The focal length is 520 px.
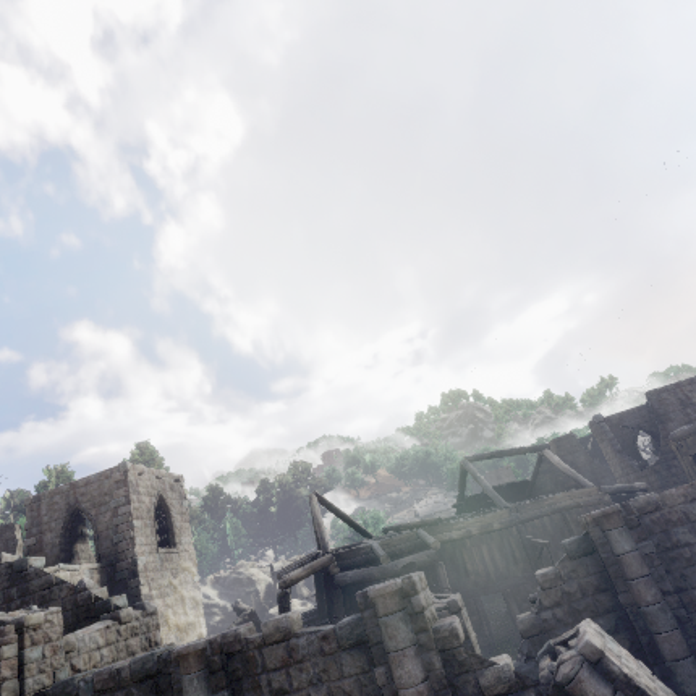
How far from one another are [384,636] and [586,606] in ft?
22.8

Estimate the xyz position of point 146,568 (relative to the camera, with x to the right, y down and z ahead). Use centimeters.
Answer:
(-984, 1075, 2512)

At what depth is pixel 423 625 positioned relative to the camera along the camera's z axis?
10.6m

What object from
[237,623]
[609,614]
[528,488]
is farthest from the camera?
[528,488]

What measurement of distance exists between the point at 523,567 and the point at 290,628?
1698cm

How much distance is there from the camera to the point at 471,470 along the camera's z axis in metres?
30.2

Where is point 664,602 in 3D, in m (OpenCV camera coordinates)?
(7.93, 6.44, 13.72)

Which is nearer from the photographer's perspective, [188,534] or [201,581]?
[188,534]

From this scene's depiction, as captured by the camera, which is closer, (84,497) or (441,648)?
(441,648)

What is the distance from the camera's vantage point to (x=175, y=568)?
27.7 meters

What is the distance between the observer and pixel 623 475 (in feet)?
116

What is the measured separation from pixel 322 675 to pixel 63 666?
768 cm

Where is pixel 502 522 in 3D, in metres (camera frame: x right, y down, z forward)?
(7.37, 8.42, 25.70)

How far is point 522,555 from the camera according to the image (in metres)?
25.2

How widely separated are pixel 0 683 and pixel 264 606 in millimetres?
35131

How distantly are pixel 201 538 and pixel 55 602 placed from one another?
145 feet

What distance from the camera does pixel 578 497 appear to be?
86.7 ft

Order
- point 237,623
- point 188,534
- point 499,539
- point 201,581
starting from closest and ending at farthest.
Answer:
point 499,539 < point 237,623 < point 188,534 < point 201,581

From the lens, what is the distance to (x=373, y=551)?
24242 millimetres

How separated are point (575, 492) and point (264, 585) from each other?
97.4 feet

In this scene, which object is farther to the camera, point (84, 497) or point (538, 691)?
point (84, 497)

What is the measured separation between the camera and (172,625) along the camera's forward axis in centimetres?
2563

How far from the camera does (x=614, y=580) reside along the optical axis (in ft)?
46.9
